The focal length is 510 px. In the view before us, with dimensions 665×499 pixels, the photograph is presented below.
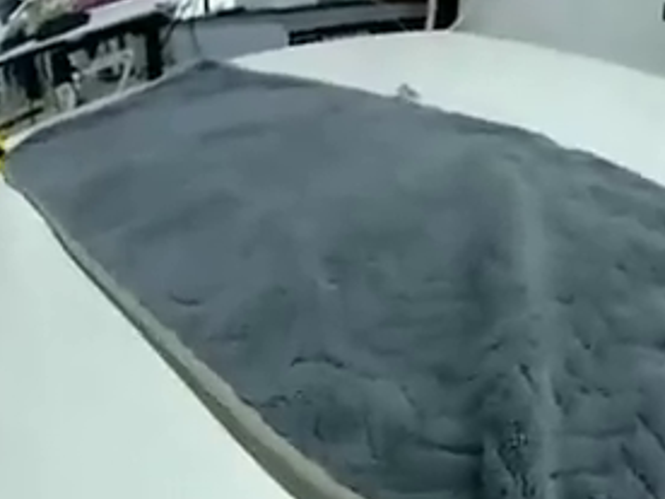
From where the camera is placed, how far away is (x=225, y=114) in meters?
0.470

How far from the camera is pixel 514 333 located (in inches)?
6.99

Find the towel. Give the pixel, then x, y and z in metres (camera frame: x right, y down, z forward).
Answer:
(401, 273), at (0.030, 0.011, 0.224)

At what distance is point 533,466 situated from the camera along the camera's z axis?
0.127 metres

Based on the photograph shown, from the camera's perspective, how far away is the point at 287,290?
220 millimetres

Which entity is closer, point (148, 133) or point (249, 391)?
point (249, 391)

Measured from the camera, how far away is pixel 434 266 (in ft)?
0.740

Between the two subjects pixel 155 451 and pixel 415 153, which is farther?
pixel 415 153

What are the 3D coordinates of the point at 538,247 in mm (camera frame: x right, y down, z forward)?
(98, -3, 232)

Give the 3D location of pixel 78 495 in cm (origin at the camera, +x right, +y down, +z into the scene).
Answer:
(-8.9, 7.1, 13.8)

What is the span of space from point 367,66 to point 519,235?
1.731 ft

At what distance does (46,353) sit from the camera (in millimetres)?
204

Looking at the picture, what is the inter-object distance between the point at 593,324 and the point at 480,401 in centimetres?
6.5

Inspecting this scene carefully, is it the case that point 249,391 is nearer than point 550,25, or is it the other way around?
point 249,391

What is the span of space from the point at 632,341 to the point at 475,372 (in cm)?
6.6

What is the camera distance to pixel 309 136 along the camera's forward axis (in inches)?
15.41

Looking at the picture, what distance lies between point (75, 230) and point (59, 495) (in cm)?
20.8

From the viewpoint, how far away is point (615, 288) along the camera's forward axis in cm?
20.0
